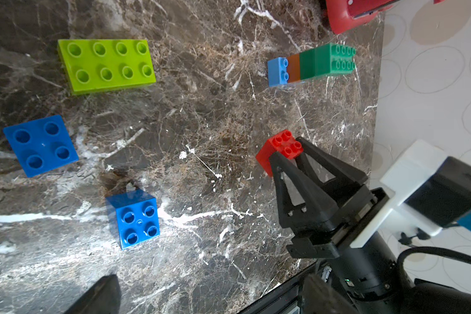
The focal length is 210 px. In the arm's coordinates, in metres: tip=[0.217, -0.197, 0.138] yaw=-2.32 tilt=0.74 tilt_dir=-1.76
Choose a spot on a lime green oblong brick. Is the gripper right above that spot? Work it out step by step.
Lime green oblong brick: pixel (105, 65)
Going straight down, the gripper lands at: (138, 226)
Error right in the picture ≈ -0.015 m
Error up in the picture ≈ 0.116 m
Picture right, in the arm's axes = (cos(yaw), sin(yaw)) = (cos(-2.32), sin(-2.32)) = (-0.681, -0.732)
Picture up, in the arm's axes = (-sin(yaw), cos(yaw)) = (0.732, -0.681)
Move = error right · picture right + error up · picture up = -0.015 · (-0.681, -0.732) + 0.116 · (0.732, -0.681) = (0.095, -0.068) m
New position = tip + move = (0.217, -0.197) + (0.095, -0.068) = (0.312, -0.265) m
Distance to move = √(0.095² + (-0.068)²) = 0.117 m
Lined up (within 0.02 m)? 0.117 ≥ 0.02, so no
